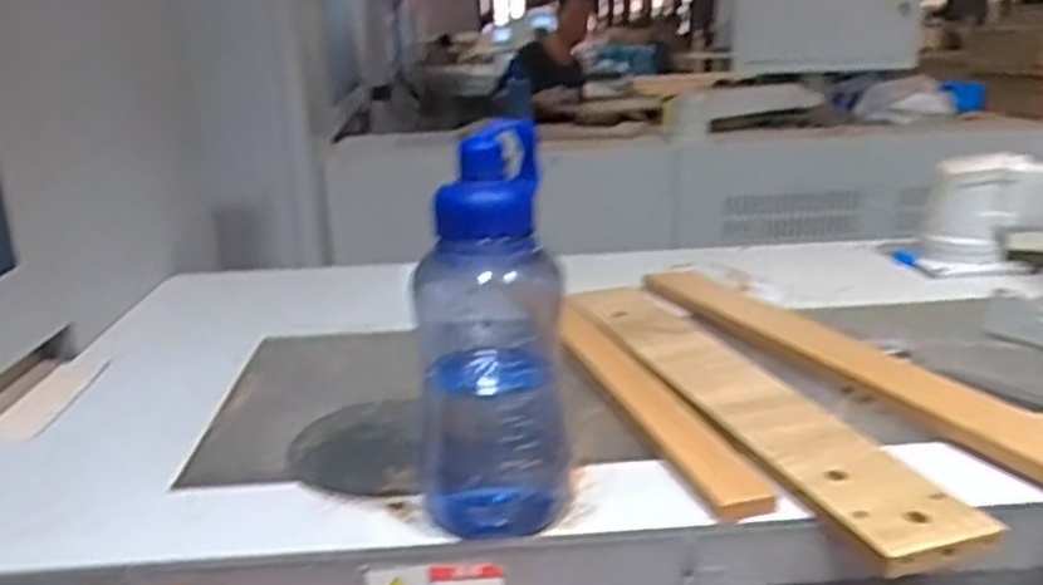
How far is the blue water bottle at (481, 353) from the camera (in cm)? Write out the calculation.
Endpoints: (483, 127), (502, 537)
True size ≈ 28.0 cm
Apparent size = sqrt((502 - 483)^2 + (537 - 127)^2) = 410 px
Focal length ≈ 850 px
Distance from the camera = focal length * true size / apparent size = 850 * 28.0 / 410 = 58.0 cm
